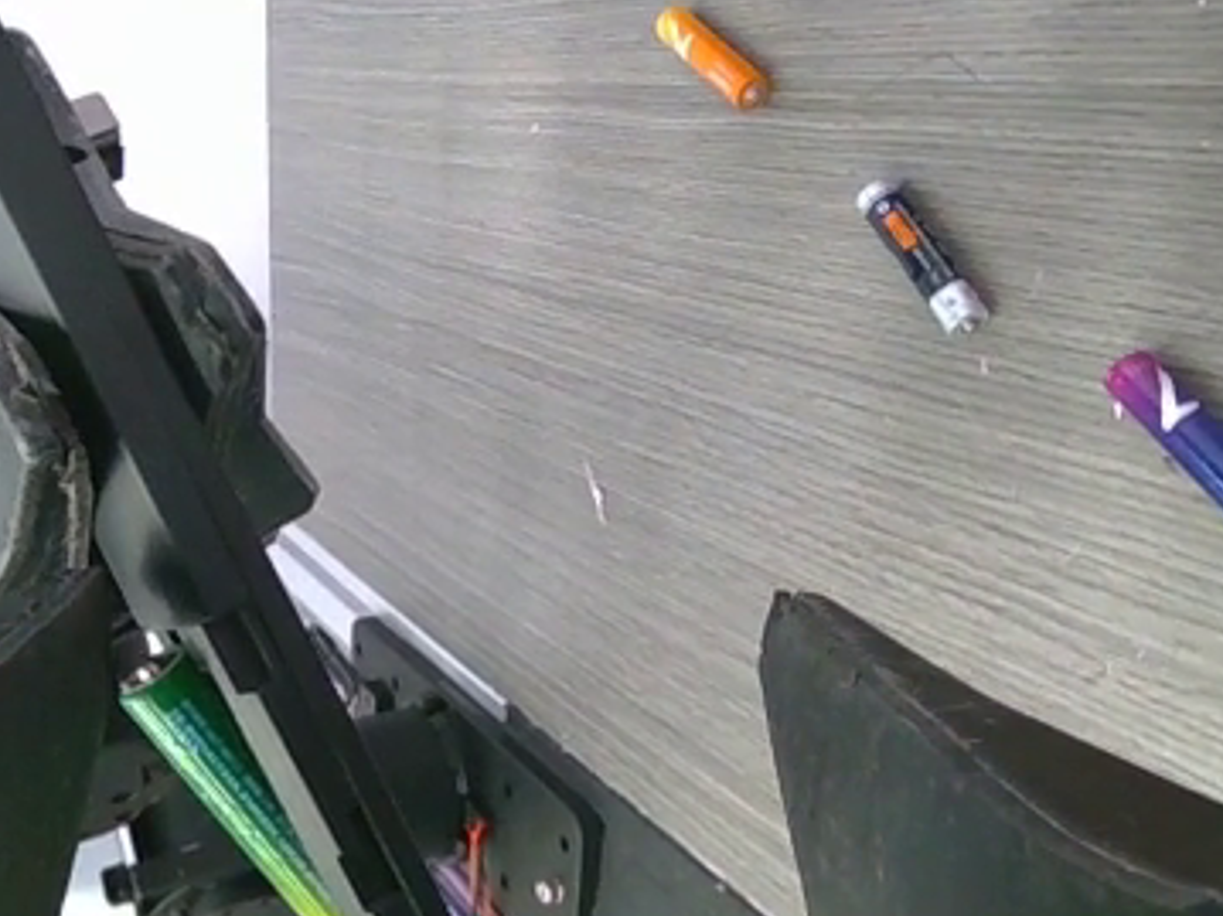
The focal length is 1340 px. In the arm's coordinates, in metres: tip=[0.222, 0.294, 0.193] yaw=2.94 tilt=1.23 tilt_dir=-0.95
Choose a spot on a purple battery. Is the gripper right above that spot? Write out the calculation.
Purple battery: pixel (1146, 389)
Spot straight below the gripper: (433, 609)
Offset right in the image ~ -0.037 m (measured parallel to the ground, though from here the point appears right of the landing spot)
Offset up in the image ~ 0.012 m
Image right, in the arm's axes = (cos(yaw), sin(yaw)) = (cos(2.94), sin(2.94)) = (-0.980, 0.200)
Image up, in the arm's axes = (-sin(yaw), cos(yaw)) = (-0.200, -0.980)
Move = offset right * image right + offset up * image up = -0.037 * (-0.980, 0.200) + 0.012 * (-0.200, -0.980) = (0.034, -0.019) m
New position = tip + move = (0.222, 0.294) + (0.034, -0.019) = (0.256, 0.275) m
Length of the move = sqrt(0.034**2 + (-0.019)**2) = 0.039 m
Lined up (within 0.02 m)? 0.039 >= 0.02, so no
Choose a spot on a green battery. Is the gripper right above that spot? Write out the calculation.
Green battery: pixel (175, 706)
Spot straight below the gripper: (433, 609)
Offset right in the image ~ -0.019 m
Offset up in the image ~ -0.015 m
Image right, in the arm's axes = (cos(yaw), sin(yaw)) = (cos(2.94), sin(2.94)) = (-0.980, 0.200)
Image up, in the arm's axes = (-sin(yaw), cos(yaw)) = (-0.200, -0.980)
Move = offset right * image right + offset up * image up = -0.019 * (-0.980, 0.200) + (-0.015) * (-0.200, -0.980) = (0.022, 0.011) m
New position = tip + move = (0.222, 0.294) + (0.022, 0.011) = (0.244, 0.305) m
Length of the move = sqrt(0.022**2 + 0.011**2) = 0.025 m
Lined up (within 0.02 m)? 0.025 >= 0.02, so no
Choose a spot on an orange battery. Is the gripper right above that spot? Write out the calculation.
Orange battery: pixel (683, 32)
Spot straight below the gripper: (433, 609)
Offset right in the image ~ -0.183 m (measured parallel to the ground, though from here the point appears right of the landing spot)
Offset up in the image ~ 0.091 m
Image right, in the arm's axes = (cos(yaw), sin(yaw)) = (cos(2.94), sin(2.94)) = (-0.980, 0.200)
Image up, in the arm's axes = (-sin(yaw), cos(yaw)) = (-0.200, -0.980)
Move = offset right * image right + offset up * image up = -0.183 * (-0.980, 0.200) + 0.091 * (-0.200, -0.980) = (0.161, -0.126) m
New position = tip + move = (0.222, 0.294) + (0.161, -0.126) = (0.383, 0.168) m
Length of the move = sqrt(0.161**2 + (-0.126)**2) = 0.204 m
Lined up (within 0.02 m)? 0.204 >= 0.02, so no
